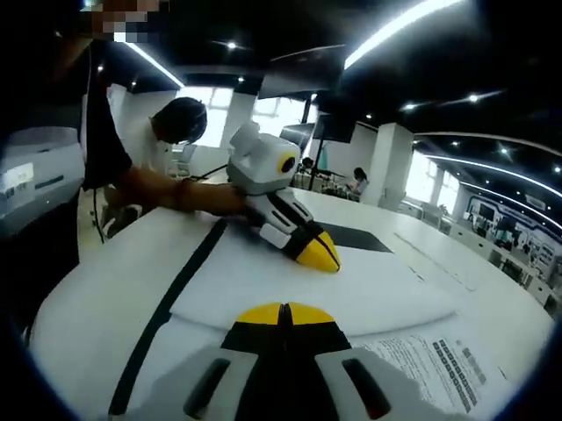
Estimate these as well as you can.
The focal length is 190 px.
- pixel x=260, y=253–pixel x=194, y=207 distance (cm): 13.9
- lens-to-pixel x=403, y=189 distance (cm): 397.3
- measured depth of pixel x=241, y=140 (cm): 19.1
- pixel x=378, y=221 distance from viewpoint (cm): 58.0
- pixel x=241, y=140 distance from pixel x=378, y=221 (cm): 54.6
